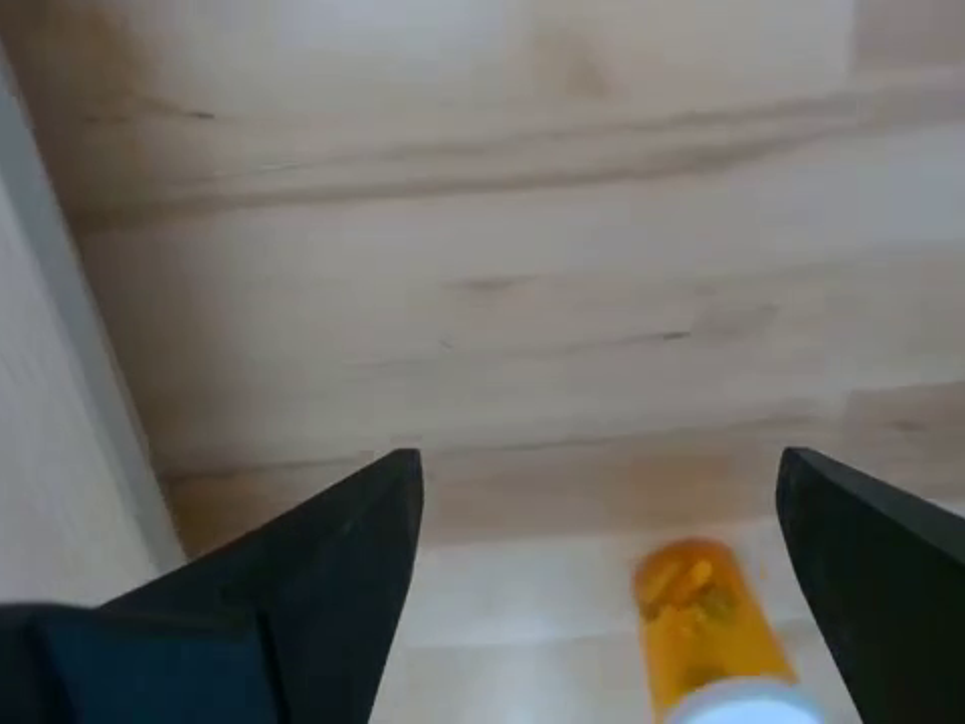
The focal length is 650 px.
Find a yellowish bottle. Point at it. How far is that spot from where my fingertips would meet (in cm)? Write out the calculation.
Where the fingertips would meet: at (609, 475), depth ≈ 10.9 cm
Yellowish bottle: at (720, 672), depth ≈ 17.3 cm
Forward = object depth - fingertip depth = 17.3 - 10.9 = 6.4 cm
Right of the fingertips ≈ 3.6 cm
Down from the fingertips ≈ 6.4 cm
Total distance = sqrt(forward^2 + right^2 + down^2) = sqrt(6.4^2 + 3.6^2 + 6.4^2) = 9.7 cm
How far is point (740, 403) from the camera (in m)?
0.205
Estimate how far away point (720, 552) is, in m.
0.218
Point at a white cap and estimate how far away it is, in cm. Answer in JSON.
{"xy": [773, 694], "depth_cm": 16.1}
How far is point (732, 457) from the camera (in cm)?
21.6
